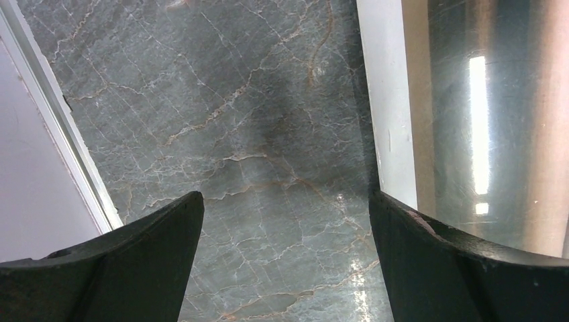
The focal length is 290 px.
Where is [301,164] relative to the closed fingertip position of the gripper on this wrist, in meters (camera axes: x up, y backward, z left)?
(0.017, -0.003, -0.009)

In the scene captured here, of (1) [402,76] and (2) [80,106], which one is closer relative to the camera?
(1) [402,76]

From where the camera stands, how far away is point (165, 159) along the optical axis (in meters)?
0.168

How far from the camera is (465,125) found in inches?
5.11

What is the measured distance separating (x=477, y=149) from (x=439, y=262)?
76 millimetres

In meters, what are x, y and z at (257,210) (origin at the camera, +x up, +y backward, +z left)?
(-0.028, -0.169, 0.018)

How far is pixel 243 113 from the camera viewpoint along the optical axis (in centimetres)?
14.8

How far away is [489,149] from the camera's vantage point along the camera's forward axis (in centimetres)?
13.2

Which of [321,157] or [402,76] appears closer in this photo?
[402,76]

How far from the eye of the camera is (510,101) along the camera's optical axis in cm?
12.3

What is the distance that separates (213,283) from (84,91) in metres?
0.143

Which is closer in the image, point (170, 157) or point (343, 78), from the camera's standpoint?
point (343, 78)

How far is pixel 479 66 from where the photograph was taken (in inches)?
4.73

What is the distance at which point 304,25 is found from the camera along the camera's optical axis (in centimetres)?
12.7

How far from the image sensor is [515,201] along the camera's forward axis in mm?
138

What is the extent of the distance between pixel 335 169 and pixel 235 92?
6.4cm

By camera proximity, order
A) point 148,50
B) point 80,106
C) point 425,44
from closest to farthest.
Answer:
point 425,44
point 148,50
point 80,106

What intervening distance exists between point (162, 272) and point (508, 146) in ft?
0.502

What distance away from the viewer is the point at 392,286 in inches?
4.62

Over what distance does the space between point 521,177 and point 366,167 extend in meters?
0.070

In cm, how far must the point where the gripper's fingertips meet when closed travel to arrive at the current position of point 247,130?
4.0

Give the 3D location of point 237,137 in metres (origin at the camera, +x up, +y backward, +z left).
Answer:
(0.013, -0.154, 0.027)

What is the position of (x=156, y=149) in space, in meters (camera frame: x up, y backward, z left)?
(0.007, -0.166, 0.076)

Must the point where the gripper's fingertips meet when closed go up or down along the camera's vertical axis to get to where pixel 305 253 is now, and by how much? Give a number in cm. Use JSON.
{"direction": "down", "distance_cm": 3.7}

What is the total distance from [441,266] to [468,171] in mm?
76

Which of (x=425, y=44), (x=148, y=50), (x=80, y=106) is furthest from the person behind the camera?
(x=80, y=106)

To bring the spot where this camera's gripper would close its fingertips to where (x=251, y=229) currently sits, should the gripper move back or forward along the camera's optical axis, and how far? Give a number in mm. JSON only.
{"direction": "forward", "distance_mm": 26}
